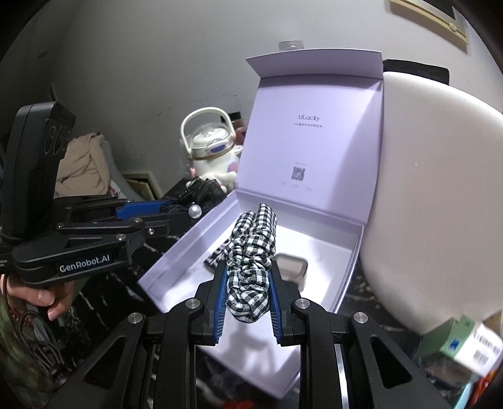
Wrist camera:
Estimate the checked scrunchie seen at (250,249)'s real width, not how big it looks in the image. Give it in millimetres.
27
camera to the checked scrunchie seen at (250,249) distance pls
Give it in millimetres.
118
